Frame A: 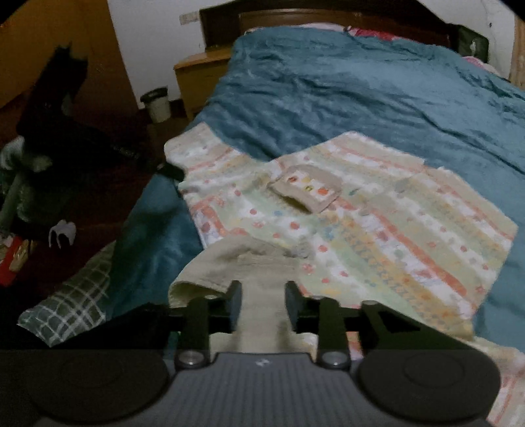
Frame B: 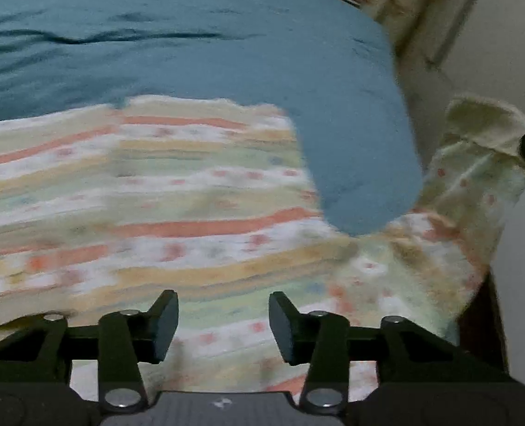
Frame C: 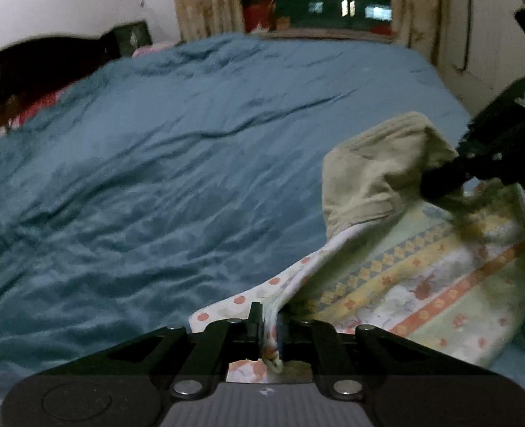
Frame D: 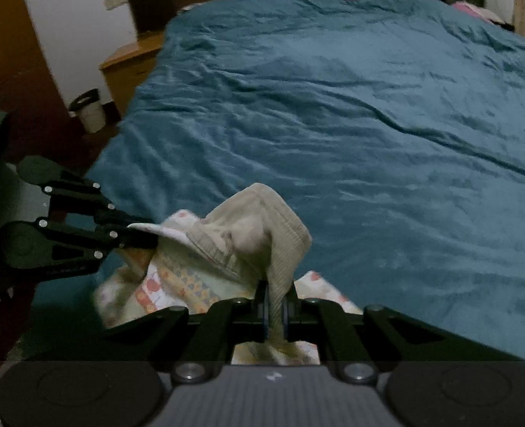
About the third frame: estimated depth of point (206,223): 32.4 centimeters.
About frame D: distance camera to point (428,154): 36.6 centimeters.
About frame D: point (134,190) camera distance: 41.0 centimeters.
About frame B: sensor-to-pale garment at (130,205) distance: 23.5 centimeters.
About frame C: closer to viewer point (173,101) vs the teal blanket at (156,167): The teal blanket at (156,167).
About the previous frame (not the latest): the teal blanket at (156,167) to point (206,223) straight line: 17.3 centimeters.
